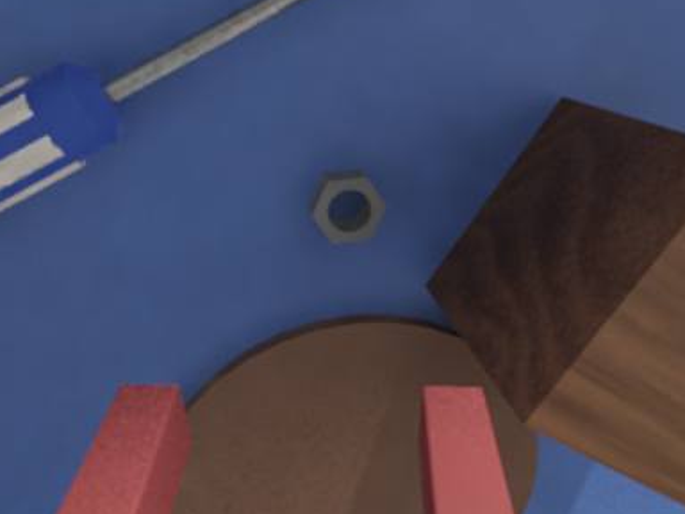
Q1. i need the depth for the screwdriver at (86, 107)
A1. 9.8 cm

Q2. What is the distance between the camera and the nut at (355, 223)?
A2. 12.6 cm

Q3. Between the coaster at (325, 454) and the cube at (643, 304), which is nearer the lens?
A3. the cube

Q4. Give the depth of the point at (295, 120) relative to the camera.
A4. 11.9 cm

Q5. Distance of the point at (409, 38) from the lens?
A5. 11.7 cm

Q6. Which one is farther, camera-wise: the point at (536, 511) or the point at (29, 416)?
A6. the point at (536, 511)

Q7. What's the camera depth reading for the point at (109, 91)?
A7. 10.2 cm

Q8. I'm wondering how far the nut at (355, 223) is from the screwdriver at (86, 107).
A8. 5.4 cm

